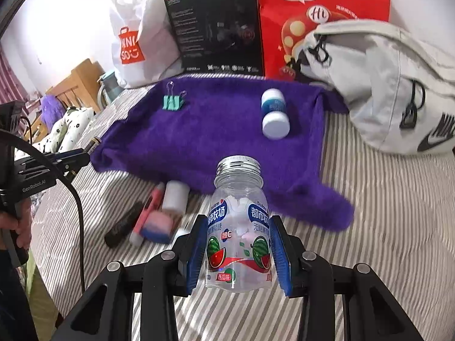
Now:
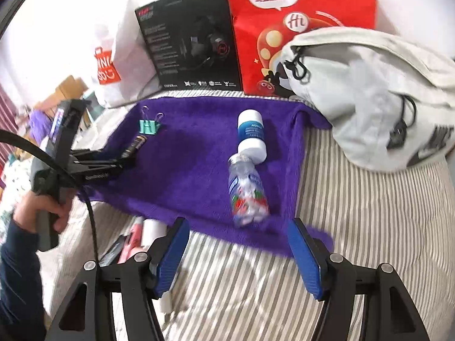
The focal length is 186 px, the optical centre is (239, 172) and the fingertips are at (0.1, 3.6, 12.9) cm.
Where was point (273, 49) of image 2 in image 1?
[296, 37]
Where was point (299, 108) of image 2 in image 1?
[320, 91]
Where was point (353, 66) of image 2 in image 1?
[369, 53]
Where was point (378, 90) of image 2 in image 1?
[392, 74]
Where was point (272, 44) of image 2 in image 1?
[295, 33]
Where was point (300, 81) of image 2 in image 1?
[322, 65]
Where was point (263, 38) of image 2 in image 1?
[287, 27]
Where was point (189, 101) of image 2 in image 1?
[213, 81]
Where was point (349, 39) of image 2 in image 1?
[366, 29]
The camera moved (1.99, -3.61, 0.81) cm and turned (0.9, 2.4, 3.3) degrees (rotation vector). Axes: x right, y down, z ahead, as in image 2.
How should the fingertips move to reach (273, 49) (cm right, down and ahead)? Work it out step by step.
Same point in image 1: (296, 37)
Lens distortion: too large to triangulate
Depth ≈ 24.3 cm
Right of the camera ≈ 5.4 cm
Down from the camera ≈ -19.4 cm
From the fingertips = (right, down, depth) - fingertips = (5.4, -19.4, 24.3) - (0.1, 3.6, 12.9) = (5.3, -23.0, 11.4) cm
Between the fingers? no
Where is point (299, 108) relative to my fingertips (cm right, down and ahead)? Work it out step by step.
Same point in image 1: (320, 91)
Lens distortion: too large to triangulate
Depth ≈ 24.3 cm
Right of the camera ≈ 8.6 cm
Down from the camera ≈ -9.1 cm
From the fingertips = (right, down, depth) - fingertips = (8.6, -9.1, 24.3) - (0.1, 3.6, 12.9) = (8.5, -12.7, 11.4) cm
Between the fingers? no
